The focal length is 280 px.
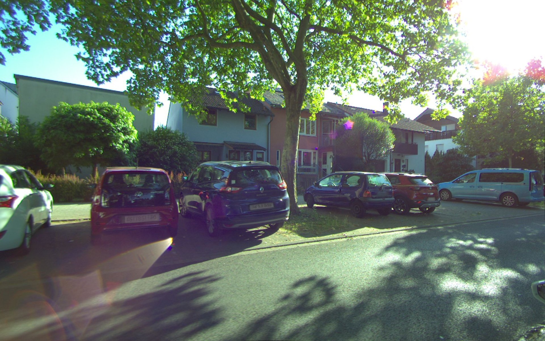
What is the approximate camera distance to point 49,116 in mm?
13079

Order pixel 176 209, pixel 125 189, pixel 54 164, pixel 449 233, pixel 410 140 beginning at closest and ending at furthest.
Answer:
pixel 125 189 < pixel 176 209 < pixel 449 233 < pixel 54 164 < pixel 410 140

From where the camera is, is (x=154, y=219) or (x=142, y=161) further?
(x=142, y=161)

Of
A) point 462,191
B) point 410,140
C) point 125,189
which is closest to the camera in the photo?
point 125,189

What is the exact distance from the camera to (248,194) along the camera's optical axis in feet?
19.3

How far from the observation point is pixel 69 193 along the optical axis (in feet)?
36.7

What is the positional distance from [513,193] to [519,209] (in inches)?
63.6

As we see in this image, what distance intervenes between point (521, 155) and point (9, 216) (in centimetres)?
4057

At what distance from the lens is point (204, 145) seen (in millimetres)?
22084

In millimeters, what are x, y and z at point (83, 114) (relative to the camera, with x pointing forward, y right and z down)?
(12686, -8668, -2542)

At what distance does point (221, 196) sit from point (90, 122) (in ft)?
35.6

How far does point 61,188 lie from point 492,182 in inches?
775

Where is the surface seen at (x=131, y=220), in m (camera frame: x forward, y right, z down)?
(5.33, -2.73, 0.87)

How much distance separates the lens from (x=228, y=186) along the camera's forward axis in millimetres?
5732

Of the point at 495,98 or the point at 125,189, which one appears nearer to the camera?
the point at 125,189

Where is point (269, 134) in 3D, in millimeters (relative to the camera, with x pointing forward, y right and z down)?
(23166, -407, -3032)

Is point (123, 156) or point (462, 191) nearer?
point (123, 156)

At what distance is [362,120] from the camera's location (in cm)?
2057

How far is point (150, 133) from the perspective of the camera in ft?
55.5

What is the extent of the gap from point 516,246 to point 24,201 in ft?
31.8

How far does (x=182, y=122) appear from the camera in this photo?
1983 cm

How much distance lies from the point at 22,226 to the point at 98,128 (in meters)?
9.53

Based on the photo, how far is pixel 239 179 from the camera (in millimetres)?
6788
